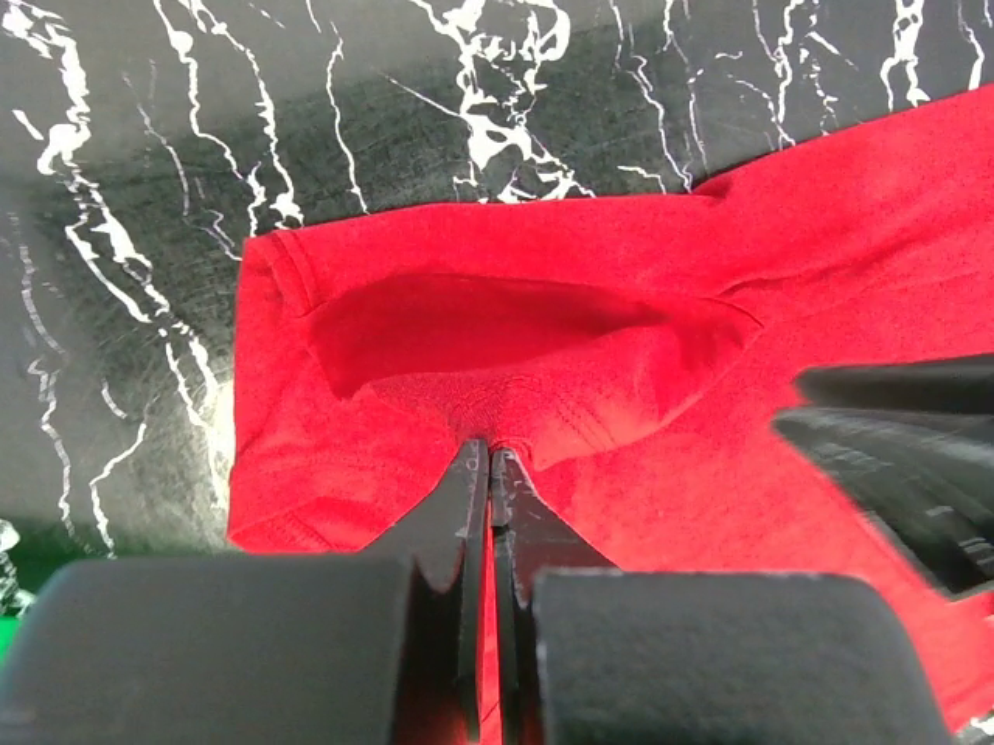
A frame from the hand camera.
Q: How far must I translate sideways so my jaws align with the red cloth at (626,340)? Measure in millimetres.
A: right 54
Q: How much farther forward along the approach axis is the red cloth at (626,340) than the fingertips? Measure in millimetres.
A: 94
